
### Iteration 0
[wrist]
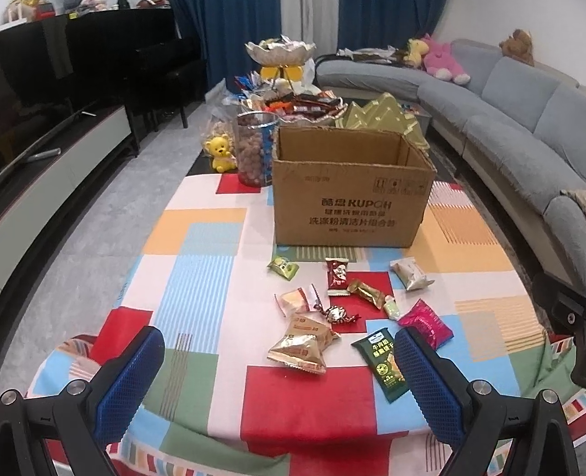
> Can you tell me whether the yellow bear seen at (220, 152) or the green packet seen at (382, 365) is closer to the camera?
The green packet, it seems.
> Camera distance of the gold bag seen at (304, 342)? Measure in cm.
29.5 cm.
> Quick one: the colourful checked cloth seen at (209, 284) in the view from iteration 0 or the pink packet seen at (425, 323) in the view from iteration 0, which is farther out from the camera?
Farther: the colourful checked cloth
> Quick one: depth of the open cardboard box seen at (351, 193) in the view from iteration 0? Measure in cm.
That's 38.1 cm.

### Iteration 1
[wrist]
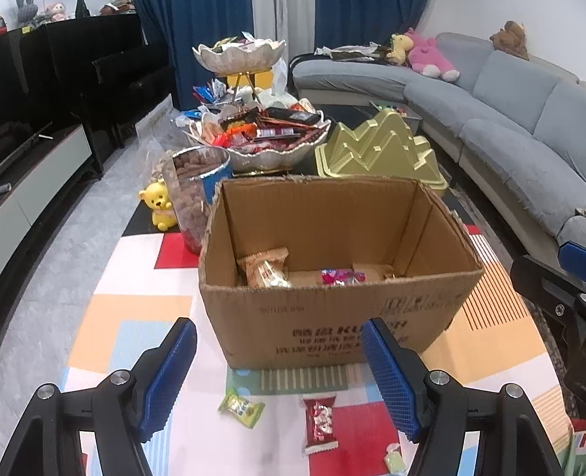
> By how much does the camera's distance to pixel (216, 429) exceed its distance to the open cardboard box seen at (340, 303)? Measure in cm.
Roughly 3.5 cm farther from the camera.
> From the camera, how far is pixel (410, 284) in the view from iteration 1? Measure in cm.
Its depth is about 19.1 cm.
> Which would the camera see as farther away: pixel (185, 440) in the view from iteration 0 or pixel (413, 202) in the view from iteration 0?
Pixel (413, 202) in the view from iteration 0 is further away.

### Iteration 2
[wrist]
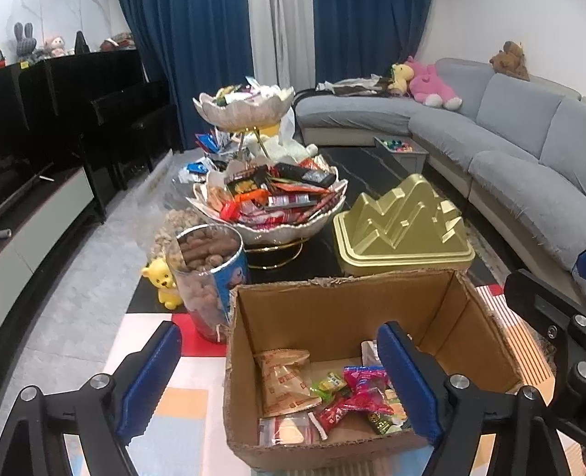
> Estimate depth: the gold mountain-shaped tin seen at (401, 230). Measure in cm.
Close to 34.3 cm.
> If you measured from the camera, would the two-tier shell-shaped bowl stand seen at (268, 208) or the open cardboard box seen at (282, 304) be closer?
The open cardboard box is nearer the lens.
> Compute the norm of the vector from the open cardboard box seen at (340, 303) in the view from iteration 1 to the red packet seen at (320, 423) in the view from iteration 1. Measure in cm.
That's roughly 13.3 cm.
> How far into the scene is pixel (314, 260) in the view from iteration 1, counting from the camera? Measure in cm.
I'd estimate 37.3 cm.
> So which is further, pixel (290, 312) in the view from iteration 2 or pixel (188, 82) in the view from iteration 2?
Pixel (188, 82) in the view from iteration 2 is the farther one.
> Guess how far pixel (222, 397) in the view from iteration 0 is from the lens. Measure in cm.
27.8 cm.
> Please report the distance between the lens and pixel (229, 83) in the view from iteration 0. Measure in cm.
Maybe 239.2 cm.
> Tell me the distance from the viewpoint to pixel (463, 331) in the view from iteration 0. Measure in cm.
Somewhere near 33.5 cm.
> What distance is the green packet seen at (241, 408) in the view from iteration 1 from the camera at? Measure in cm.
24.2 cm or so.
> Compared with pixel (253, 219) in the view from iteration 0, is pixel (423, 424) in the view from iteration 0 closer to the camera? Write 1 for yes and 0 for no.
1
